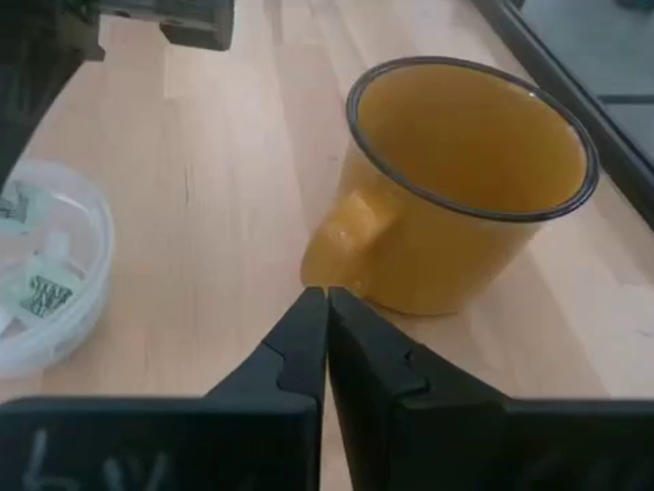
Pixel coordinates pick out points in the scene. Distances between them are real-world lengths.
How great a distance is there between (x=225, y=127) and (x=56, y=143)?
116mm

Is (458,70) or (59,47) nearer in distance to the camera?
(59,47)

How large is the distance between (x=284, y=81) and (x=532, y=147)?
0.212 m

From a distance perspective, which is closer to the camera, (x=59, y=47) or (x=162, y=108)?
(x=59, y=47)

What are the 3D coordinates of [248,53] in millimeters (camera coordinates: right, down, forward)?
(-69, -169, 383)

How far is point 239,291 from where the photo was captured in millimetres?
239

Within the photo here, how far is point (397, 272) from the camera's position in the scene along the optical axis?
8.44 inches

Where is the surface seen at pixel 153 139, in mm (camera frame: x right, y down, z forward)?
(-122, -74, 299)

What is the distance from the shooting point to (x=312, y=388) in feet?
0.203

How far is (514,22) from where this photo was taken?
0.466 metres

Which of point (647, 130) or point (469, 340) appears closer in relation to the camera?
point (469, 340)

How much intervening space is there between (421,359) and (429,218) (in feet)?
0.373

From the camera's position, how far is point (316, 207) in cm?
28.6

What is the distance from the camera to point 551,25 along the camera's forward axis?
269.1cm

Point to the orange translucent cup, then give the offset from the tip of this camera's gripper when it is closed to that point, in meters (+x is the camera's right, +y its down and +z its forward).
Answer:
[461,179], offset (0.080, -0.059, 0.164)

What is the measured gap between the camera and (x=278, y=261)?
256mm

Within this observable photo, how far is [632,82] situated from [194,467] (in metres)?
2.971

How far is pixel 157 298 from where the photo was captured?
22.8cm
